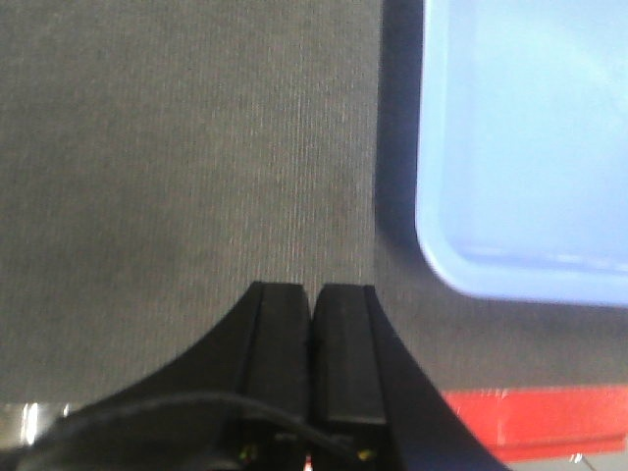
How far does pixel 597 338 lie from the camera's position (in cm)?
27.3

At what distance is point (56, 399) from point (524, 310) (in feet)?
0.75

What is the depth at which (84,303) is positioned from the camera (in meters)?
0.21

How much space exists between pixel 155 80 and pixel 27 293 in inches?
4.37

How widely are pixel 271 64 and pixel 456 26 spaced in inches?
4.34

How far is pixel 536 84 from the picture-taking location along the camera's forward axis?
0.28 meters

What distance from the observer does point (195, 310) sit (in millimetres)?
221

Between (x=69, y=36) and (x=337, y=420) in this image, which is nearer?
(x=337, y=420)

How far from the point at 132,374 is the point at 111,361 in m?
0.01

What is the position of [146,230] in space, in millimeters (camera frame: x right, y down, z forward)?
(-72, 8, 222)

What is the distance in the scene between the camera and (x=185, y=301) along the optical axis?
0.22 m

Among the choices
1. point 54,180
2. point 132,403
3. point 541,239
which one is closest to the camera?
point 132,403

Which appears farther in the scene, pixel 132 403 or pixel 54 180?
pixel 54 180

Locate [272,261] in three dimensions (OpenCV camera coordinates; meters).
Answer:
(-0.015, 0.023, 0.231)

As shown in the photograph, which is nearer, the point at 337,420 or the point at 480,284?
the point at 337,420

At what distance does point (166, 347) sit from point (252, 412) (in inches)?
6.49

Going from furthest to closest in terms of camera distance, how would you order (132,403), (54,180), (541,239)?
1. (541,239)
2. (54,180)
3. (132,403)

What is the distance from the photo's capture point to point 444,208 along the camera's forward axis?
25.7cm

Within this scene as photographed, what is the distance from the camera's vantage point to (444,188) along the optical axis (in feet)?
0.85

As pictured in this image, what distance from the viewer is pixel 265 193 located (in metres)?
0.24

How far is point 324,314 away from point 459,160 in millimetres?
191

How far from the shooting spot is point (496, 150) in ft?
0.88

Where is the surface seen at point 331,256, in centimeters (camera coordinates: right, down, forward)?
(1.4, 2.1, 23.9)
